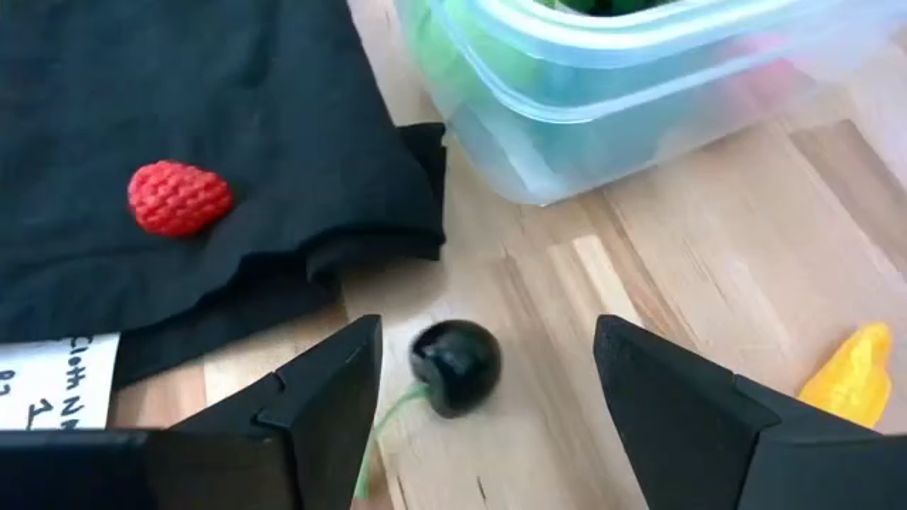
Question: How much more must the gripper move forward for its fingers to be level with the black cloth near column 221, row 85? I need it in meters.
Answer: Still 0.086 meters.

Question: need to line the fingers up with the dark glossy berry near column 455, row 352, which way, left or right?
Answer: Left, no doubt.

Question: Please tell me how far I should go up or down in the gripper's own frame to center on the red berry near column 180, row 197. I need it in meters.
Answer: Move 0.026 meters up.

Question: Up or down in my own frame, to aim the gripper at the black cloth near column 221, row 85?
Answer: It's up in the gripper's frame.

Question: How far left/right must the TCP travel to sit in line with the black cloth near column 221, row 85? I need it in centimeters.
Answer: Roughly 9.8 centimeters left.

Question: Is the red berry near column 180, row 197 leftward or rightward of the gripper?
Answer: The answer is left.

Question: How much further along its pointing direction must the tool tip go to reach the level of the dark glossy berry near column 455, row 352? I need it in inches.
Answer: Close to 0.5 inches.

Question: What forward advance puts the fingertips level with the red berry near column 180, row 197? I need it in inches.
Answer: 1.5 inches in the pointing direction.

